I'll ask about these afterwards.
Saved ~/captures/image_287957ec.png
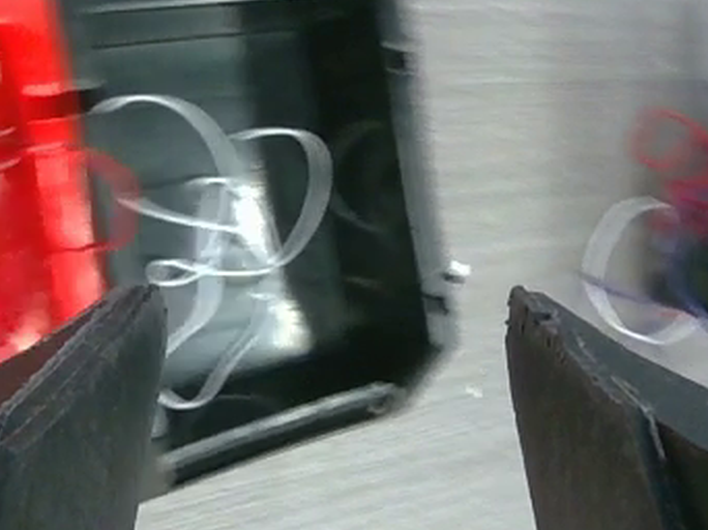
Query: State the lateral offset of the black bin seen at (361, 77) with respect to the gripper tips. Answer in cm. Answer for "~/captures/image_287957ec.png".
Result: Estimate: 0.8 cm to the right.
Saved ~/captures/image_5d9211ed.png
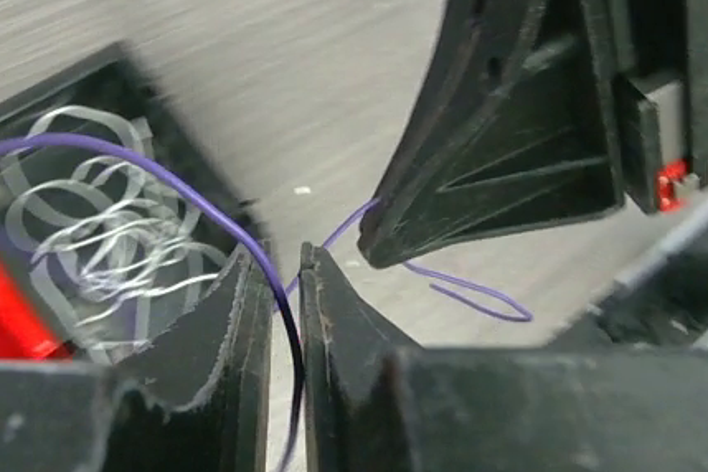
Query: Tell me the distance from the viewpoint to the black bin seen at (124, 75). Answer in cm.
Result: The black bin seen at (124, 75) sits about 36.3 cm away.
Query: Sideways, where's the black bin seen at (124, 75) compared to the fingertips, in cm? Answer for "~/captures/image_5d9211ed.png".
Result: 9.3 cm to the left, approximately.
